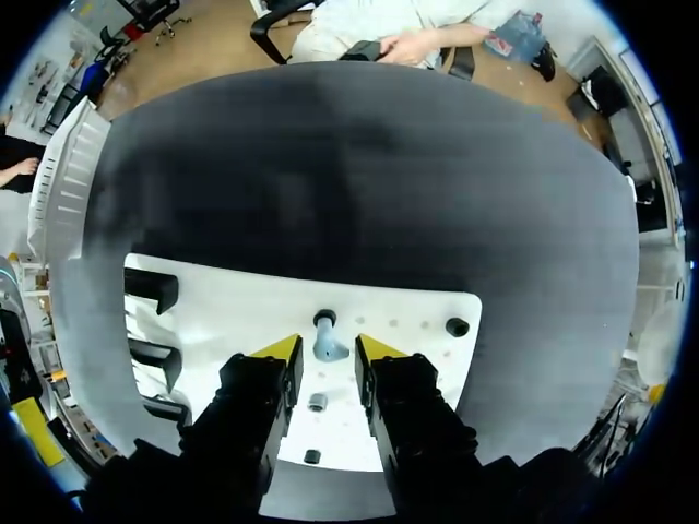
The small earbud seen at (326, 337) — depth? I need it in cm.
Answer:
I'd say 9.6 cm.
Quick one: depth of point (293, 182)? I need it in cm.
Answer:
Close to 14.9 cm.
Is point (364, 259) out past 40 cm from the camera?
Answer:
no
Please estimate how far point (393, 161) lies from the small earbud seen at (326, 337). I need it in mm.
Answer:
About 118 mm.
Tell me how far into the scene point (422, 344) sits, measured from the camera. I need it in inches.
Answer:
Roughly 5.2 in.
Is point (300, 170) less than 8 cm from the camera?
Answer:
no
